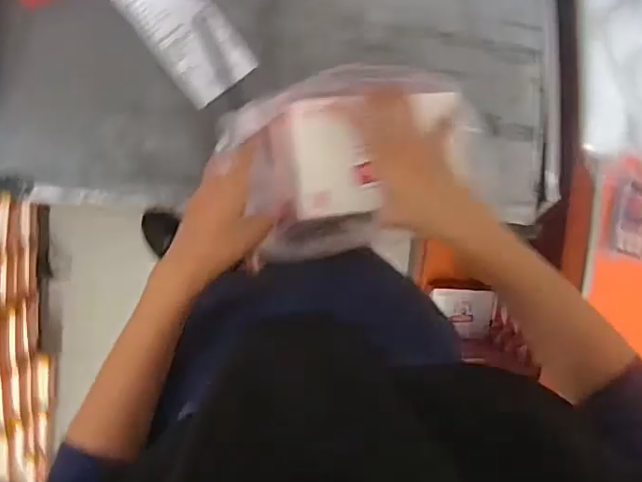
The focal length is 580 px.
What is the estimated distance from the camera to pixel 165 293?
0.440 meters

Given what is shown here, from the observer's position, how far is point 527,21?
0.711 meters

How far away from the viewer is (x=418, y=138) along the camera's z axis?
522 mm

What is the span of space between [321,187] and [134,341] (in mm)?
222

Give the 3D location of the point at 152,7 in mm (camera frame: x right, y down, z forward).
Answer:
(-190, -273, 609)

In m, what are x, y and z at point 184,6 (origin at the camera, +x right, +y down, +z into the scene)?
(-0.155, -0.278, 0.624)

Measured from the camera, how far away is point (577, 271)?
0.799 meters

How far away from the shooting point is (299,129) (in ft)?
1.740

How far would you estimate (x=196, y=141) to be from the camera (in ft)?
2.203

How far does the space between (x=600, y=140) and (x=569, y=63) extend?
114 millimetres

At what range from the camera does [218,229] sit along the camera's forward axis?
475mm

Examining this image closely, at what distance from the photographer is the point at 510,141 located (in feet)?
2.409

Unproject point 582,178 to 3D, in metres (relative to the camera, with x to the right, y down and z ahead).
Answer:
(0.385, -0.084, 0.772)

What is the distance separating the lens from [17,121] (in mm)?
624

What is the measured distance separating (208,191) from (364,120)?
159mm
